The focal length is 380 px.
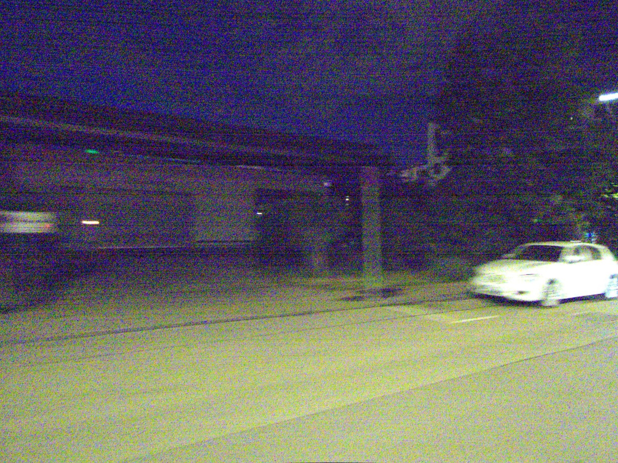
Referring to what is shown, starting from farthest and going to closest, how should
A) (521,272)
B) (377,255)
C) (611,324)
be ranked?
(377,255)
(521,272)
(611,324)

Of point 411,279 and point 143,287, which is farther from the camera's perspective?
point 411,279

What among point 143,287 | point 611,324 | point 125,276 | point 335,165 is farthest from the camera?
point 335,165

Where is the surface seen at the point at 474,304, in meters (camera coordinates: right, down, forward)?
(3.48, 1.48, 7.78)

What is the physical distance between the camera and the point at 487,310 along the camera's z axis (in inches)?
279

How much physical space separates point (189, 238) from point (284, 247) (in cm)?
771

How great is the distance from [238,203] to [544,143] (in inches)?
549

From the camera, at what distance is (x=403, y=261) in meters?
14.0

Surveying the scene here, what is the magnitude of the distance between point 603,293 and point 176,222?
1721 centimetres

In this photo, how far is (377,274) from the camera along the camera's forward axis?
37.5 feet

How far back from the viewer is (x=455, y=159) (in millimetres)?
15532

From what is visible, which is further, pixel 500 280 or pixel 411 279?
pixel 411 279

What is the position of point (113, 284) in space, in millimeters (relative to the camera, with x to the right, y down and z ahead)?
(-4593, 1206, 9324)

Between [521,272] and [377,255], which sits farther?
[377,255]

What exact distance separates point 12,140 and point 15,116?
16.7 ft

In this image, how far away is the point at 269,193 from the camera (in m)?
21.0

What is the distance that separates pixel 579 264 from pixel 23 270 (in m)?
13.1

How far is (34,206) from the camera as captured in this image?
29.0 feet

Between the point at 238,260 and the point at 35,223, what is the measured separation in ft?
21.8

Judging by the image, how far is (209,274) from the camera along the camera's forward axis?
11.0 meters

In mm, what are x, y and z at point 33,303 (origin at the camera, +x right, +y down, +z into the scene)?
(-4990, 1261, 7289)

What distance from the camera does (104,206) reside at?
698 inches

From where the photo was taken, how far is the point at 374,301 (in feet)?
26.6
